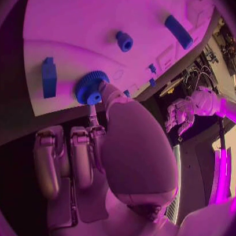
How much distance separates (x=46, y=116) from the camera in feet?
0.38

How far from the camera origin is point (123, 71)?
0.15 m

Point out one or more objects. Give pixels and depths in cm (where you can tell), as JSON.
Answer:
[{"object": "blue block", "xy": [50, 76], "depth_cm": 4.5}, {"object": "knob", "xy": [91, 87]}, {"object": "short blue cylinder", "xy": [124, 40], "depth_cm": 5.5}]

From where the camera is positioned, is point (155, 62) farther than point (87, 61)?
Yes

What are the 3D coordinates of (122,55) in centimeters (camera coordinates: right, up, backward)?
(0.7, 7.1, -9.7)

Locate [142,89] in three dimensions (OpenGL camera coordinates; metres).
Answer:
(0.107, 0.102, -0.329)

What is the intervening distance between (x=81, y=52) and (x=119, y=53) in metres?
0.05

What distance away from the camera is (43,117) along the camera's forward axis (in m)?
0.11

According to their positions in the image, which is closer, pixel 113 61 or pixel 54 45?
pixel 54 45

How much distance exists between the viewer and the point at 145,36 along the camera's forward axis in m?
0.08

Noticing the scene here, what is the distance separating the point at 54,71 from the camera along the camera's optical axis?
0.161ft

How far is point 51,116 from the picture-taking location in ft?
0.43

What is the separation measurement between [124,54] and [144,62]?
0.242 feet

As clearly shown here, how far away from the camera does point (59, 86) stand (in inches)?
3.32

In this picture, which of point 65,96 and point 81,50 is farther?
point 65,96

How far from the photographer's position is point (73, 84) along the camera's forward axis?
0.10m

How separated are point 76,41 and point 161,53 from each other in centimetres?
18.2
